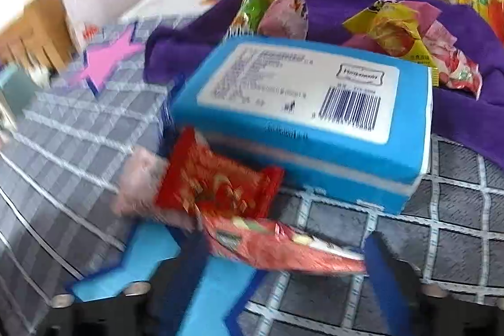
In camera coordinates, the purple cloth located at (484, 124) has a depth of one hundred sixty-seven millimetres.
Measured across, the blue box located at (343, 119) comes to ninety-eight millimetres.
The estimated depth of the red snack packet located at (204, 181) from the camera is one hundred fifty millimetres.
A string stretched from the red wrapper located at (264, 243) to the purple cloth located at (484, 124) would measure one hundred seventy-nine millimetres.
